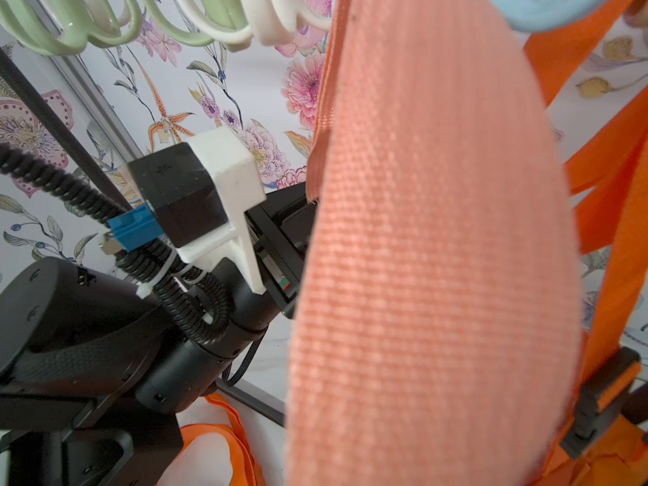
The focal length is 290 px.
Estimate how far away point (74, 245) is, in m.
0.596
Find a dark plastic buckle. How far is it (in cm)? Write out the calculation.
Location: (593, 421)
Edge pixels: (571, 458), (626, 347)
Span in pixels = sqrt((626 - 571)^2 + (458 - 347)^2) = 124 px
Real span: about 6.9 cm
Depth = focal length * real span / span in pixels = 290 * 6.9 / 124 = 16.1 cm
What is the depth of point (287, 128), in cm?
44.8
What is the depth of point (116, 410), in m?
0.161
